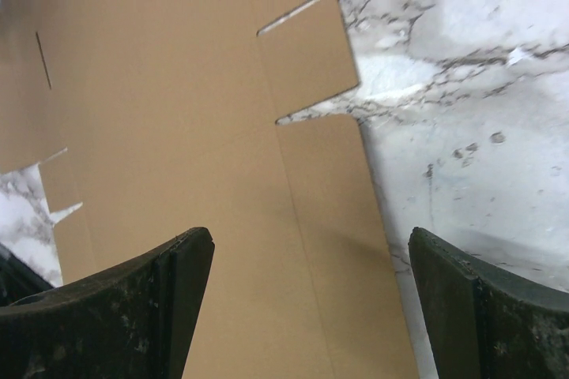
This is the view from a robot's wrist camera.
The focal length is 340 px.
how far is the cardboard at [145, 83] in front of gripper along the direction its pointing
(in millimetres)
164mm
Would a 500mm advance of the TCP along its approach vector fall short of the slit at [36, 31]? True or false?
False
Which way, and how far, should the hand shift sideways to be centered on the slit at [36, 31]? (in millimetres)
Left: 285mm
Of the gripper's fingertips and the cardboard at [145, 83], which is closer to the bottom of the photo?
The gripper's fingertips
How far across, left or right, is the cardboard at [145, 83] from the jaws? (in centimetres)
Left: 13.7cm
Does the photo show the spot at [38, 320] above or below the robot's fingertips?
Below
